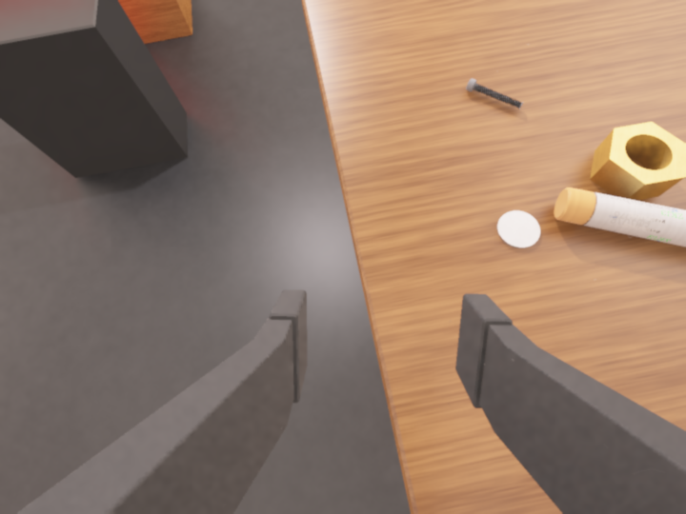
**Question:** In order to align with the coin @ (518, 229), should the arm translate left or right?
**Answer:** Right for the coin @ (518, 229).

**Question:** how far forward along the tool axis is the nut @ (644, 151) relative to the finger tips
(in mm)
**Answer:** Estimated 132 millimeters.

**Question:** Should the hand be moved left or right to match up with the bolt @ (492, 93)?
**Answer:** The bolt @ (492, 93)? right.

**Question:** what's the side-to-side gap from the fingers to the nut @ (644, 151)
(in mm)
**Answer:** Approximately 164 millimeters to the right.

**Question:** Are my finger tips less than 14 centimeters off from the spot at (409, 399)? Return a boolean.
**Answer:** true

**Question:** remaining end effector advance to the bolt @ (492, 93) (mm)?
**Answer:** Something like 168 millimeters.

